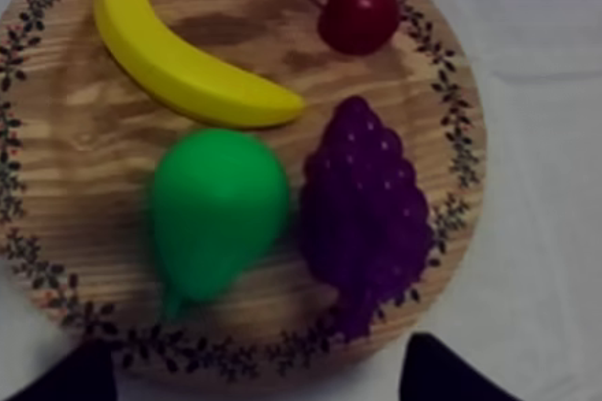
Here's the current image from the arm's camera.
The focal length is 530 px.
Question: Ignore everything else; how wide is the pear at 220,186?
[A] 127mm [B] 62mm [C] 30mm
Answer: B

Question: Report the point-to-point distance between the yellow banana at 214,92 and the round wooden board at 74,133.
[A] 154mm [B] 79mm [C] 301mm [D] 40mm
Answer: B

